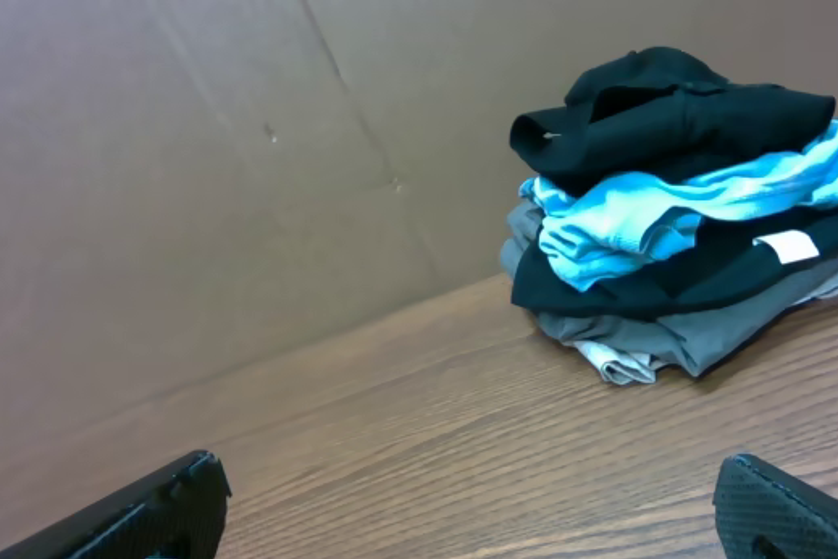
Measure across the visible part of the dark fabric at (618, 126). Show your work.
Physical size ≈ 19.8 cm
Edges: (518, 154), (774, 85)
Apparent size = √((774 - 518)² + (154 - 85)²) = 265 px
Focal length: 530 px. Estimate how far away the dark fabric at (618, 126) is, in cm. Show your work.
Distance = focal length × physical size / apparent size = 530 × 19.8 / 265 = 39.6 cm
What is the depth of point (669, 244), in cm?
34.9
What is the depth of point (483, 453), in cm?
37.9
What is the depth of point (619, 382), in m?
0.380
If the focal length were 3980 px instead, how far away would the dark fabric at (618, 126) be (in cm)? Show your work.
Distance = focal length × physical size / apparent size = 3980 × 19.8 / 265 = 297.4 cm
